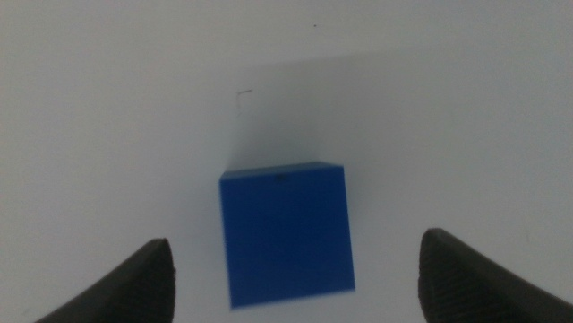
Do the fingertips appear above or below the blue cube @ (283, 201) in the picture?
In the picture, the fingertips are below the blue cube @ (283, 201).
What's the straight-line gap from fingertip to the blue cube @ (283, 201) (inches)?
About 2.0in from the blue cube @ (283, 201).
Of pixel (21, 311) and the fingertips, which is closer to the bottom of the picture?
Pixel (21, 311) is closer to the bottom edge than the fingertips.
